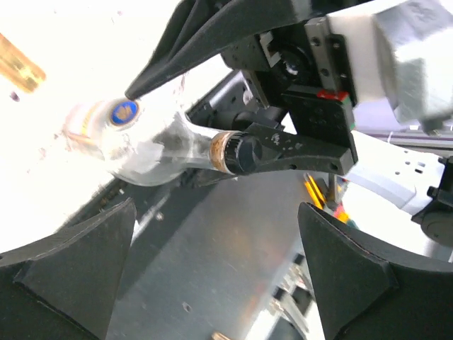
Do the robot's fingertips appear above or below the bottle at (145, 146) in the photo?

Below

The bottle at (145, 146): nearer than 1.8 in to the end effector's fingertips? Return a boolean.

False

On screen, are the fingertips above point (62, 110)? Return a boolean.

False

